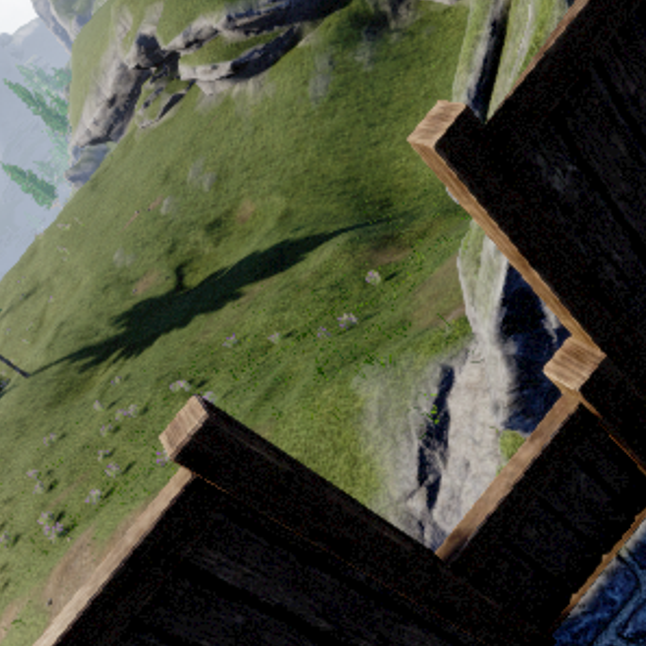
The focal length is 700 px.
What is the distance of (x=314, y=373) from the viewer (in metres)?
21.8

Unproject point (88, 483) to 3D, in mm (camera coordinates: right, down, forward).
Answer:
(-9708, 6454, 28429)

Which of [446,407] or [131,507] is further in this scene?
[131,507]

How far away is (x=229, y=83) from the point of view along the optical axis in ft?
156

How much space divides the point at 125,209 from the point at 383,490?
37.8 m

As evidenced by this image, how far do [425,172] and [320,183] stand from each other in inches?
256

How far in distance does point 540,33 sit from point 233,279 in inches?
1055

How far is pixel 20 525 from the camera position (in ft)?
97.4

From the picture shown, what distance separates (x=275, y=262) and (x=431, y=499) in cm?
2006

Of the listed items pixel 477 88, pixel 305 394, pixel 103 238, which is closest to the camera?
pixel 477 88

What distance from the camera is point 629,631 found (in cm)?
294

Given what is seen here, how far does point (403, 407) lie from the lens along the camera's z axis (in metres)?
17.1

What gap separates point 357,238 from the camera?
1202 inches

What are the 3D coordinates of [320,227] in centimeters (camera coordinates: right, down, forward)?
(-24, -492, 3460)

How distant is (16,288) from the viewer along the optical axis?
56.4m

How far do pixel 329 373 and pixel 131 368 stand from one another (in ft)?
56.9

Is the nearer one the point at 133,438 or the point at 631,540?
the point at 631,540

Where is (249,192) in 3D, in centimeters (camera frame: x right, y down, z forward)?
(-461, -803, 4130)

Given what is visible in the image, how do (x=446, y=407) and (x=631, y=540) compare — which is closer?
(x=631, y=540)

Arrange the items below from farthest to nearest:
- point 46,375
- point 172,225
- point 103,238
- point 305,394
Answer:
1. point 103,238
2. point 172,225
3. point 46,375
4. point 305,394

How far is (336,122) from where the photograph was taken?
3994 centimetres

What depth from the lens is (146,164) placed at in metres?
50.9

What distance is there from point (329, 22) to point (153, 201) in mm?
16667
